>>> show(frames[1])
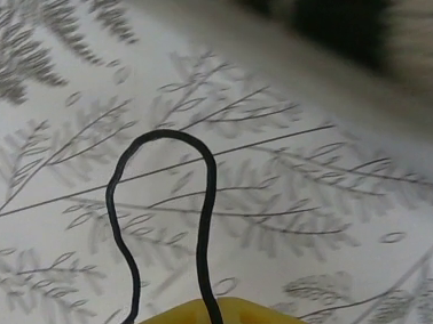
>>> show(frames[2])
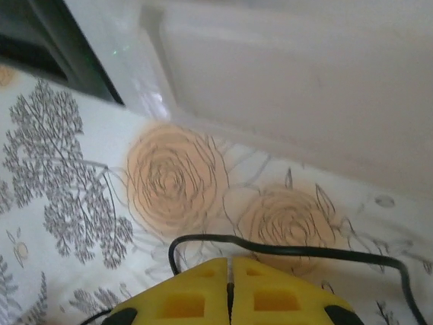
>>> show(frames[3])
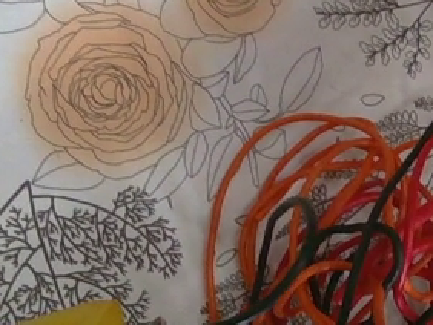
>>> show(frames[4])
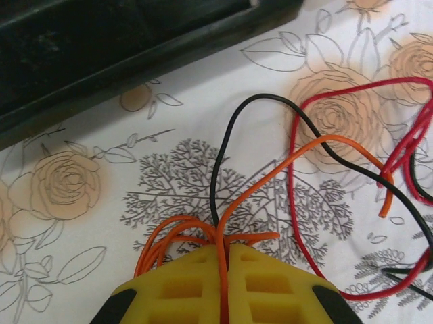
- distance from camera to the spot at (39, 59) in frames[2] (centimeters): 7.6
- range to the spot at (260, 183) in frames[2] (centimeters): 9.0
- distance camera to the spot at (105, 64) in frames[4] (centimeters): 6.6
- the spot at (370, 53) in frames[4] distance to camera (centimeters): 10.5
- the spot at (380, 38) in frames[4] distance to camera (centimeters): 10.6
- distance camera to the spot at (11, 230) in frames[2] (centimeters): 14.4
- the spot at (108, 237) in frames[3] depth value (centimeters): 14.4
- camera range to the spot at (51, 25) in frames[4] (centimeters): 6.0
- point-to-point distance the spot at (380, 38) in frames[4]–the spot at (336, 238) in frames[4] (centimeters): 8.2
